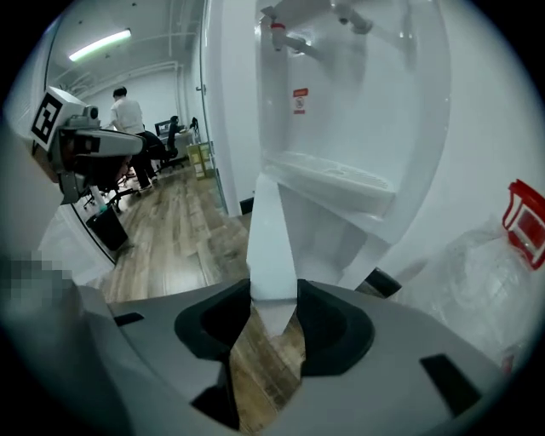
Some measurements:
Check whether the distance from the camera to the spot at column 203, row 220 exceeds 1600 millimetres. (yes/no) no
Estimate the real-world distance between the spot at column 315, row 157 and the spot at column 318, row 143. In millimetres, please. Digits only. 23
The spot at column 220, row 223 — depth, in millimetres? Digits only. 791
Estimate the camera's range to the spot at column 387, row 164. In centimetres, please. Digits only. 10.9
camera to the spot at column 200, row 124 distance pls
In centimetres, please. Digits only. 241.9
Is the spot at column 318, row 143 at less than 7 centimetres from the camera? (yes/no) no
